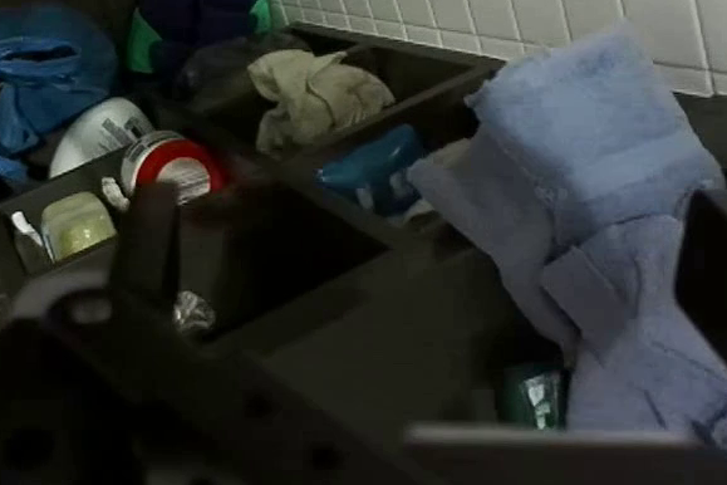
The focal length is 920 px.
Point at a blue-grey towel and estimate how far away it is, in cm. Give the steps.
Pixel: (578, 109)
Edge pixels: (536, 58), (638, 216)
Size in pixels = sqrt((638 - 536)^2 + (216 - 58)^2) = 188 px
Actual size ≈ 12.5 cm
Depth = focal length * actual size / size in pixels = 920 * 12.5 / 188 = 61.2 cm
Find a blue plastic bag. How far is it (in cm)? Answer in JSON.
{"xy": [30, 50], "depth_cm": 116.9}
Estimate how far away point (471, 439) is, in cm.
9.5
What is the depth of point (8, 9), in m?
1.293
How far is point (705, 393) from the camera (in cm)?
52.0
